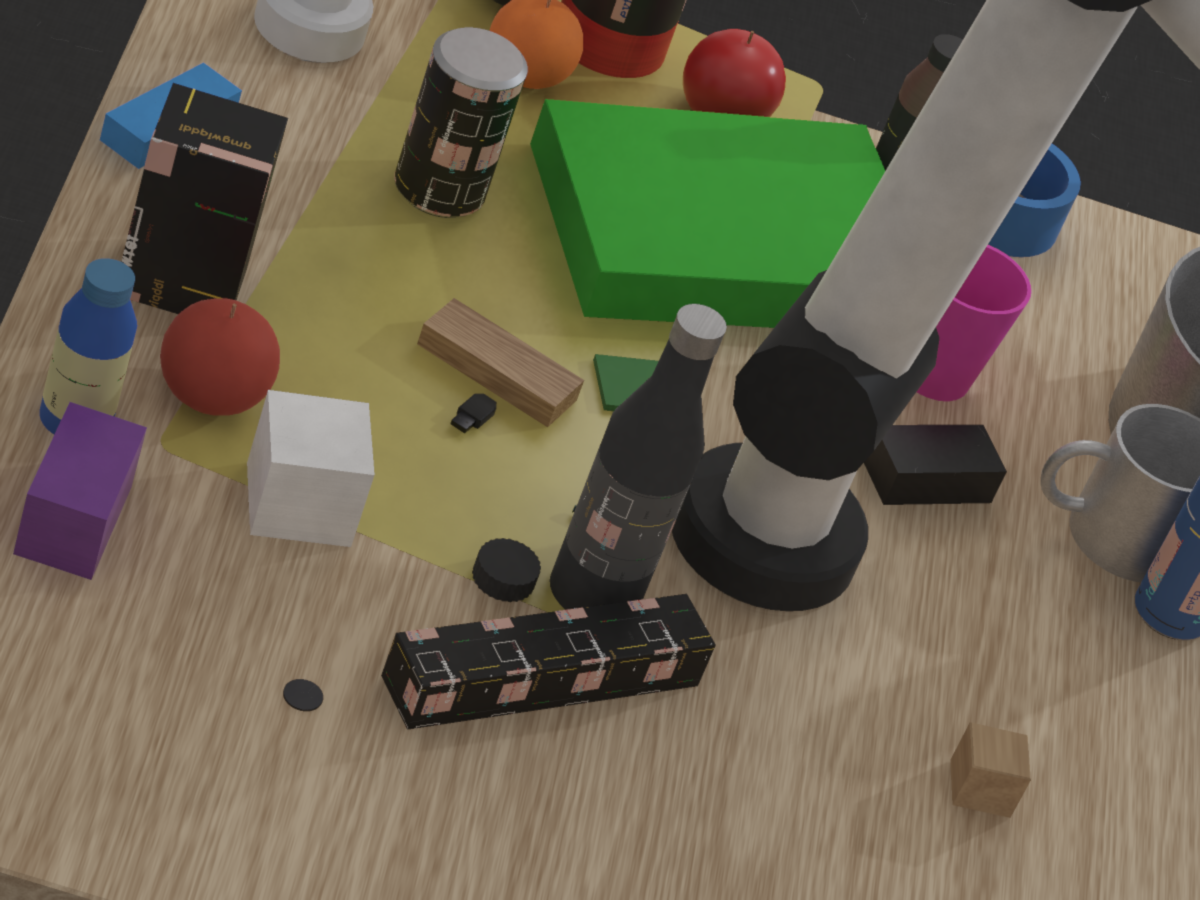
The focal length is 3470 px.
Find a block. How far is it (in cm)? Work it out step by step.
Pixel: (79, 491)
Endpoints: (53, 567), (104, 413)
Size in pixels = √((104 − 53)² + (567 − 413)²) = 162 px
True size ≈ 10.0 cm
Depth = focal length × true size / size in pixels = 3470 × 10.0 / 162 = 214.2 cm
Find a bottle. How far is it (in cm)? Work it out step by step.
Pixel: (640, 473)
Endpoints: (600, 443), (691, 480)
Size in pixels = √((691 − 600)² + (480 − 443)²) = 98 px
True size ≈ 5.9 cm
Depth = focal length × true size / size in pixels = 3470 × 5.9 / 98 = 208.9 cm
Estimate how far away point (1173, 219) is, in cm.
405.5
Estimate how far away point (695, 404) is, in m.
2.06
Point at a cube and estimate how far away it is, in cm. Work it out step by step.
Pixel: (310, 468)
Endpoints: (301, 540), (319, 397)
Size in pixels = √((319 − 301)² + (540 − 397)²) = 144 px
True size ≈ 8.9 cm
Depth = focal length × true size / size in pixels = 3470 × 8.9 / 144 = 214.5 cm
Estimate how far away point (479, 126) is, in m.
2.35
